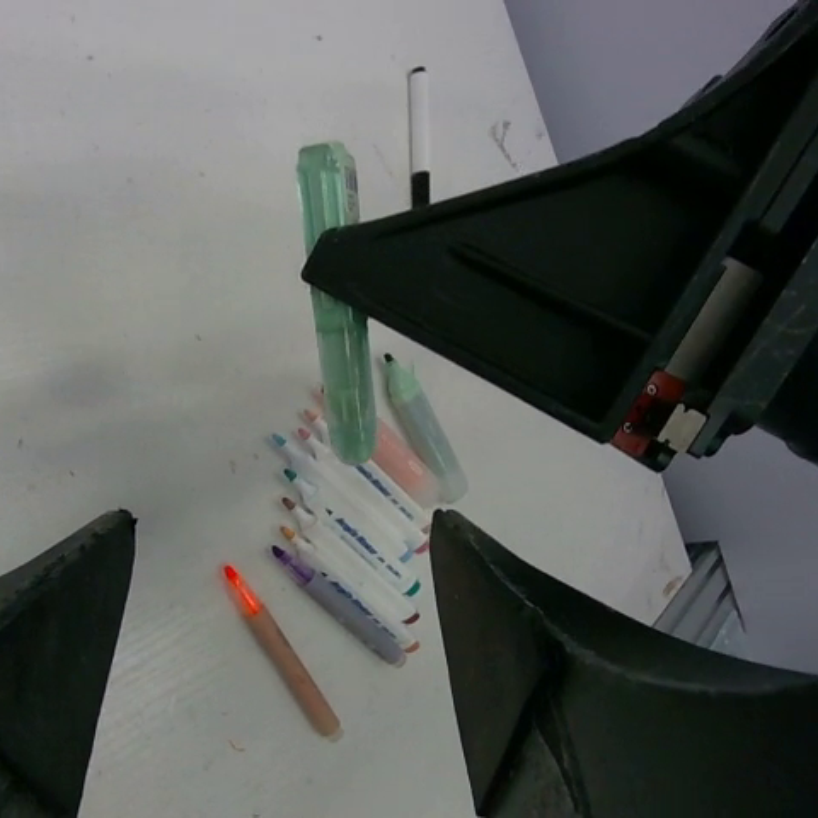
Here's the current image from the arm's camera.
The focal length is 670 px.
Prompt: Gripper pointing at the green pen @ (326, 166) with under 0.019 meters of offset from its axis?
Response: No.

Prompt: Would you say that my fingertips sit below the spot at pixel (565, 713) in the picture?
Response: No.

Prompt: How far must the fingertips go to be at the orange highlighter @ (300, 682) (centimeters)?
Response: roughly 20.6 centimeters

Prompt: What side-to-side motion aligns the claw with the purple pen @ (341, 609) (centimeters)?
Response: About 1.6 centimeters to the right, I think.

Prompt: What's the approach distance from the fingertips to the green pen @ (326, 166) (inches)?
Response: Close to 2.9 inches.

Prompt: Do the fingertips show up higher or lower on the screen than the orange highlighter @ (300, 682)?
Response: The fingertips are higher in the 2D image.

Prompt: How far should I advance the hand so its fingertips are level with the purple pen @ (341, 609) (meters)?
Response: 0.075 meters or so.

